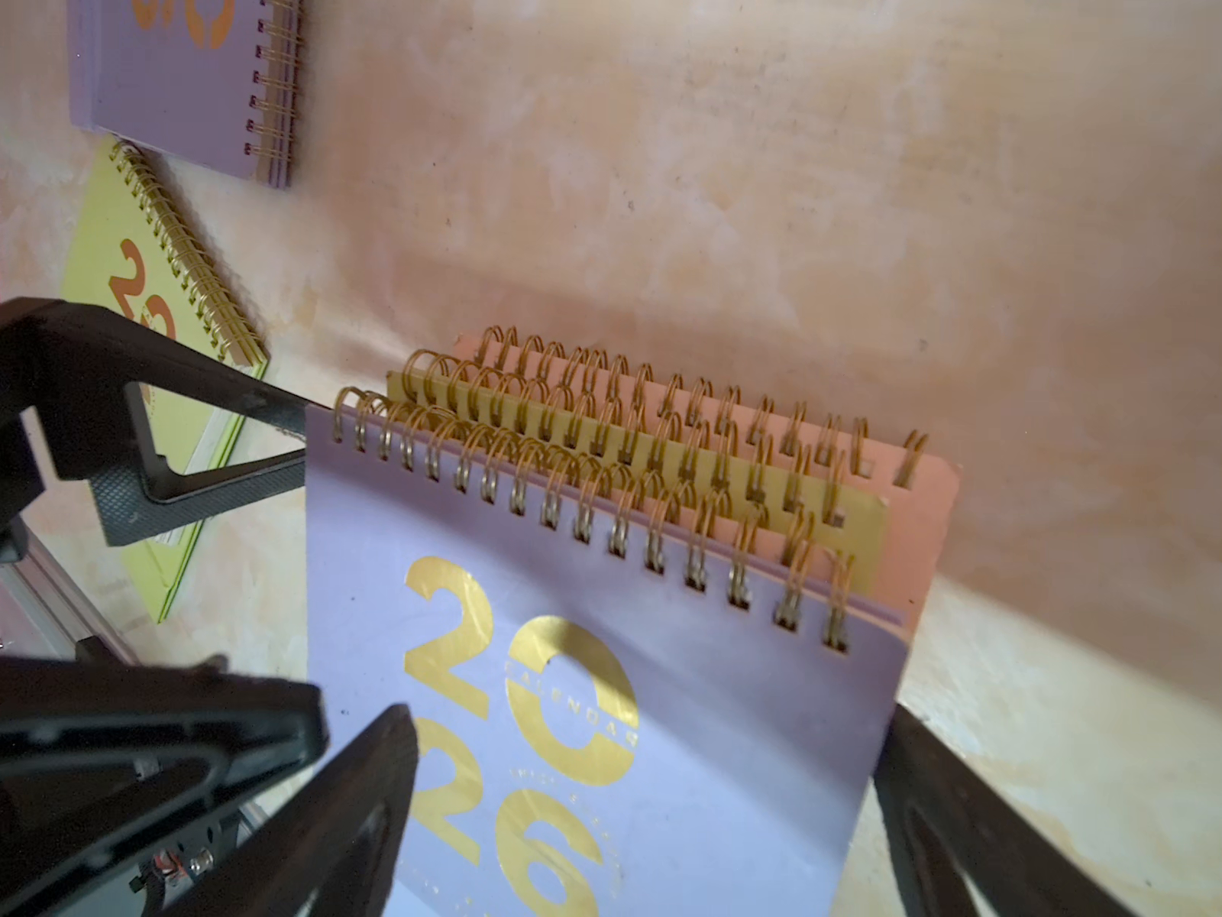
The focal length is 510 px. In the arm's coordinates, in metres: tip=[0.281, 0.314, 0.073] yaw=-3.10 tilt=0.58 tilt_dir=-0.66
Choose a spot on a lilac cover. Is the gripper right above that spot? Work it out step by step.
Lilac cover: pixel (722, 826)
Where the gripper would land: (660, 709)
Offset right in the image ≈ 0.013 m
Offset up in the image ≈ -0.020 m
Image right, in the arm's axes = (cos(yaw), sin(yaw)) = (cos(-3.10), sin(-3.10)) = (-0.999, -0.042)
Image up, in the arm's axes = (-sin(yaw), cos(yaw)) = (0.042, -0.999)
Move = offset right × image right + offset up × image up = 0.013 × (-0.999, -0.042) + (-0.020) × (0.042, -0.999) = (-0.014, 0.019) m
New position = tip + move = (0.281, 0.314) + (-0.014, 0.019) = (0.267, 0.333) m
Length of the move = √((-0.014)² + 0.019²) = 0.024 m
Lined up (within 0.02 m)? 0.024 ≥ 0.02, so no
